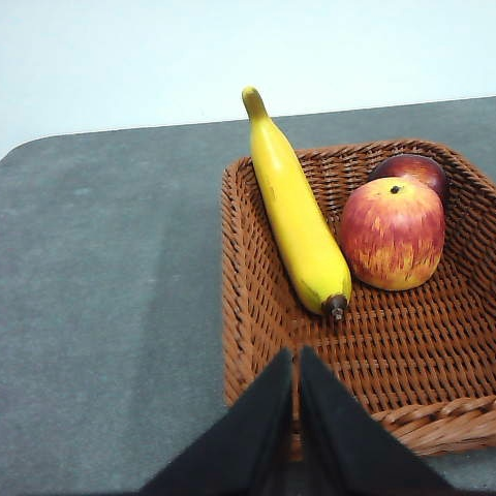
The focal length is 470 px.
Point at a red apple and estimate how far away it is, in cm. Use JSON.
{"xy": [393, 219], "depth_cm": 29.1}
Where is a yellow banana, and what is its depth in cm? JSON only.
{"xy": [314, 262], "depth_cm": 28.6}
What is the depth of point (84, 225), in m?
0.441
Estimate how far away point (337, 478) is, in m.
0.071
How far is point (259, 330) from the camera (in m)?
0.244
